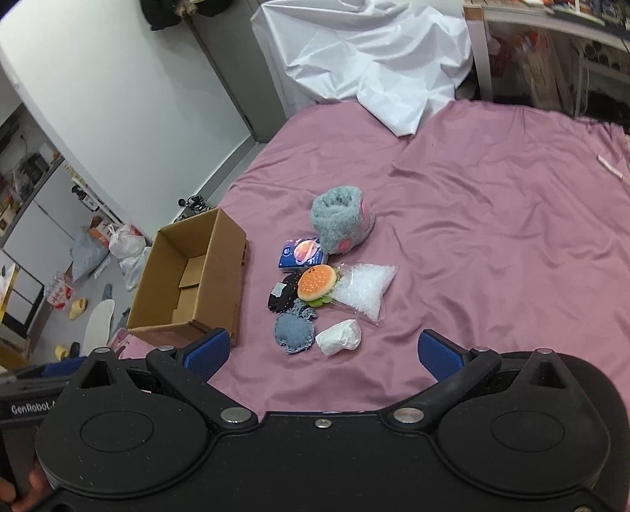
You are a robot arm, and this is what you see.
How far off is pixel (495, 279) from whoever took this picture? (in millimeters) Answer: 280
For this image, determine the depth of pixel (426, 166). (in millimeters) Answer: 435
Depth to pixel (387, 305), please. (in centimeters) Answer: 32.1
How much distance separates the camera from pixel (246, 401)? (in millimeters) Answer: 326
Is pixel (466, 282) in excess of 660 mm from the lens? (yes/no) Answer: No
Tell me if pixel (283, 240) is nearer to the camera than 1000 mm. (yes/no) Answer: Yes
